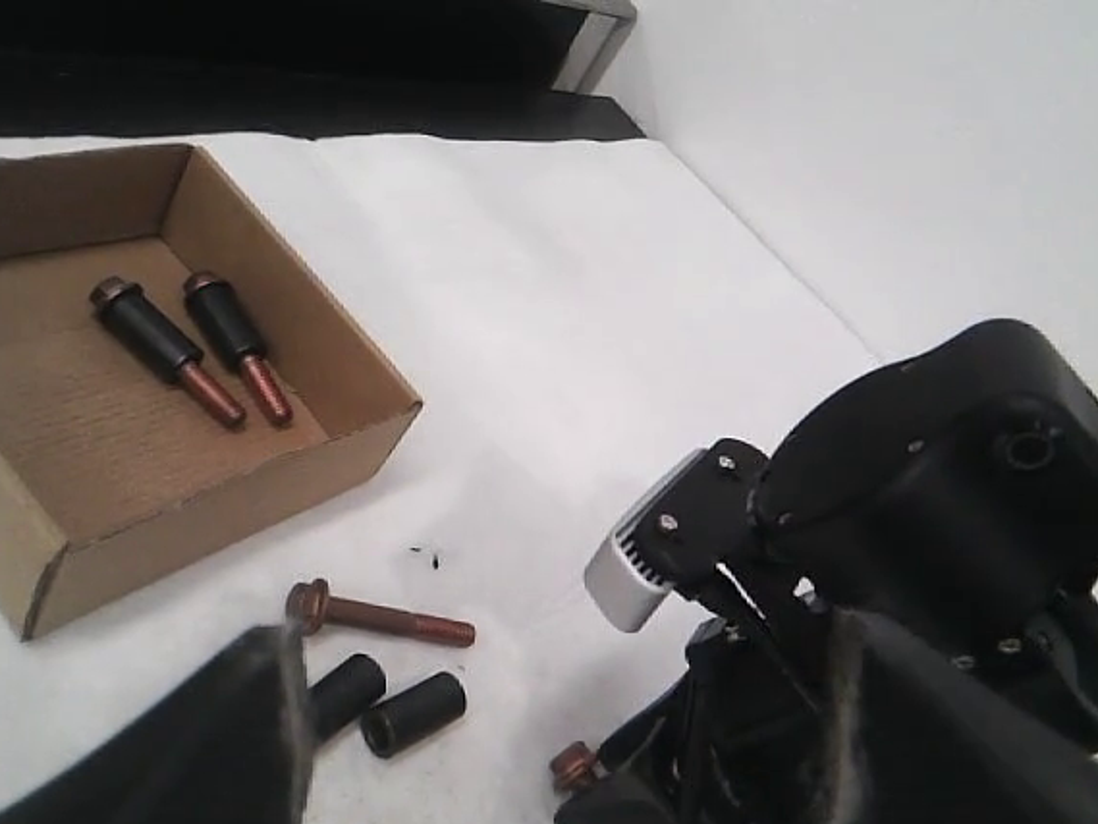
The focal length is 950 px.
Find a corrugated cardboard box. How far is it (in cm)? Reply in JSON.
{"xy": [228, 506], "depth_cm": 31.0}
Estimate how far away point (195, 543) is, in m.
0.316
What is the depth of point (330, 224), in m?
0.495
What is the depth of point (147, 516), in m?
0.273
